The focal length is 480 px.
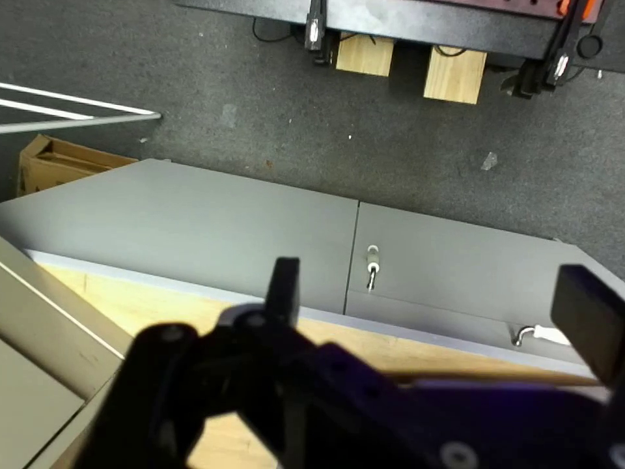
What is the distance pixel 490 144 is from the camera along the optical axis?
1337mm

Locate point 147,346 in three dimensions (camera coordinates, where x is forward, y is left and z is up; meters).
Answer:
(0.105, 0.036, -0.024)

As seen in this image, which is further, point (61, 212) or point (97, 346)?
point (61, 212)

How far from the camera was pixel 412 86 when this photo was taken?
1323 millimetres

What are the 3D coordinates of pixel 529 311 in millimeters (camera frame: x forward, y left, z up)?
(756, -349, -123)

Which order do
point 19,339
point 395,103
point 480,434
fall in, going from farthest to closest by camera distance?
point 395,103
point 19,339
point 480,434

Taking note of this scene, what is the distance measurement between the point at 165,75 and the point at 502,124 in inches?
38.25

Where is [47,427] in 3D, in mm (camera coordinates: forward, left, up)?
(476, 259, -189)

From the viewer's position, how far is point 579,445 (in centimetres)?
8.0

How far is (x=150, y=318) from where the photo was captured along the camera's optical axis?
0.606m

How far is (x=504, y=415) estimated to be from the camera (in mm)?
87

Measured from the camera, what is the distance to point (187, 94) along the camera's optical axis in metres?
1.406

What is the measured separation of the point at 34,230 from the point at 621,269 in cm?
147.7

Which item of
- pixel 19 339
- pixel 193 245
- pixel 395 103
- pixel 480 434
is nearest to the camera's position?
pixel 480 434

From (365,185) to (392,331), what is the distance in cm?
86.3

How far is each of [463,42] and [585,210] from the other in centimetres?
106.1

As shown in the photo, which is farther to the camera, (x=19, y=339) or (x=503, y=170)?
(x=503, y=170)

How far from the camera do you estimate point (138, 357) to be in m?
0.101

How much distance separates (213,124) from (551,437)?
1.422 m

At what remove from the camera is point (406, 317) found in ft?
2.126

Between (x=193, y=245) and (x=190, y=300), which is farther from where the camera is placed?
(x=193, y=245)

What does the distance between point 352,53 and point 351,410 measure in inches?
47.57

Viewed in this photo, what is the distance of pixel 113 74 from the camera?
142.2cm
